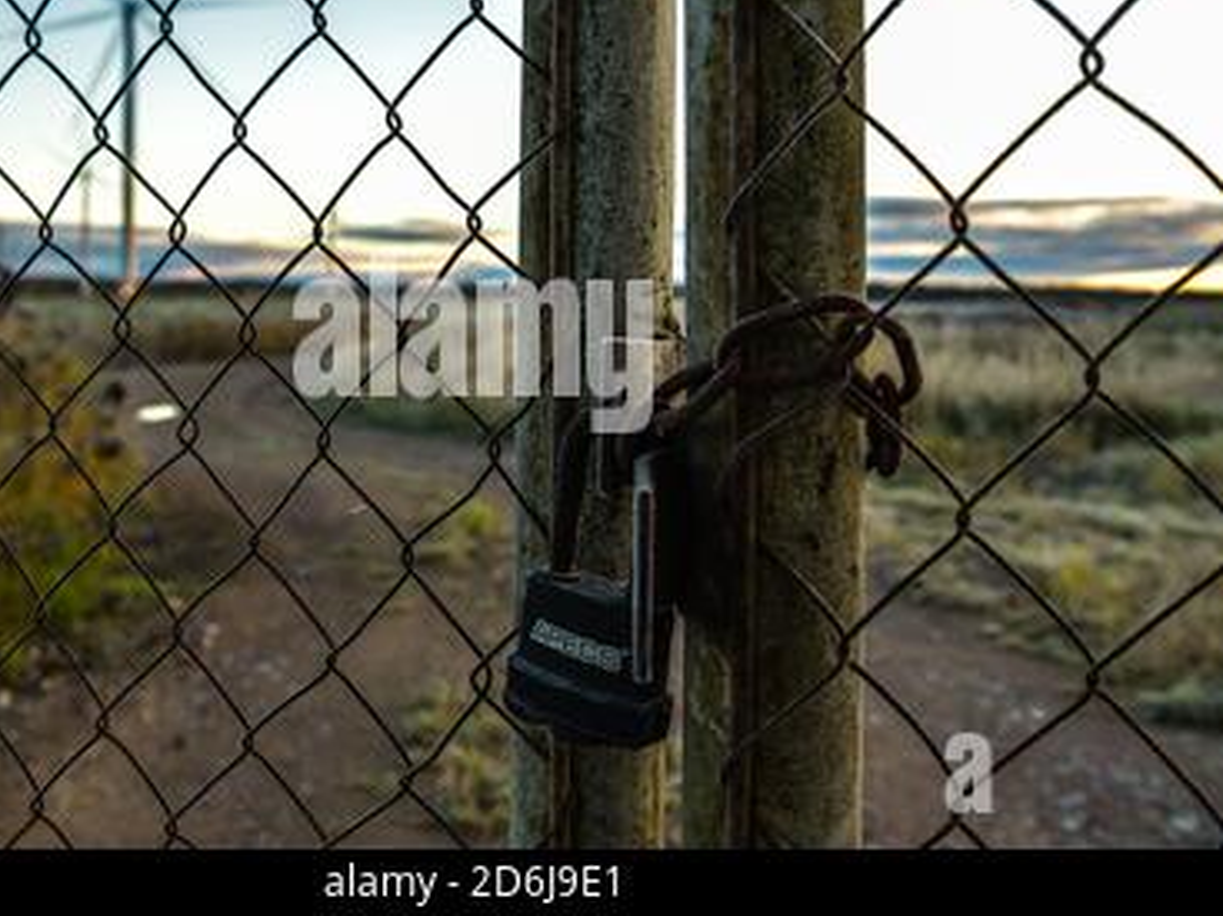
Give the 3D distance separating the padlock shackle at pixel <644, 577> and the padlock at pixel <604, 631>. 0.027 m
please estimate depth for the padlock 0.495 m
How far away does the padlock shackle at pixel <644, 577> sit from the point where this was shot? 0.477 m
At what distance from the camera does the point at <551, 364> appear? 0.551 m
